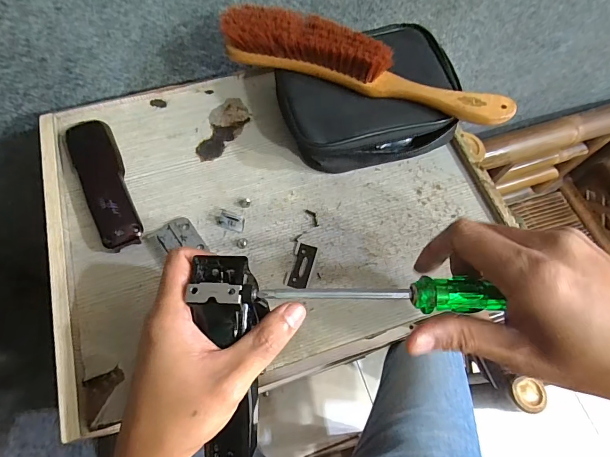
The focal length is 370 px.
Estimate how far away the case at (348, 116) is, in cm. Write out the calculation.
Endpoints: (292, 137), (452, 67)
Actual span: about 16.8 cm
Apparent span = sqrt((452 - 292)^2 + (137 - 67)^2) = 175 px
Distance from the camera = focal length * actual span / apparent span = 370 * 16.8 / 175 = 35.5 cm
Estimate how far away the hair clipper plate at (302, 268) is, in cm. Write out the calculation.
Endpoints: (309, 245), (296, 288)
Actual span: about 3.9 cm
Apparent span = sqrt((309 - 296)^2 + (288 - 245)^2) = 45 px
Distance from the camera = focal length * actual span / apparent span = 370 * 3.9 / 45 = 32.1 cm
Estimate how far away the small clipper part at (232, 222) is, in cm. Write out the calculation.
Endpoints: (216, 217), (244, 228)
Actual span: about 2.6 cm
Apparent span = sqrt((244 - 216)^2 + (228 - 217)^2) = 30 px
Distance from the camera = focal length * actual span / apparent span = 370 * 2.6 / 30 = 32.1 cm
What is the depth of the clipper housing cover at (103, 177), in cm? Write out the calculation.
Endpoints: (81, 121), (128, 246)
Actual span: about 12.1 cm
Apparent span = sqrt((128 - 81)^2 + (246 - 121)^2) = 134 px
Distance from the camera = focal length * actual span / apparent span = 370 * 12.1 / 134 = 33.4 cm
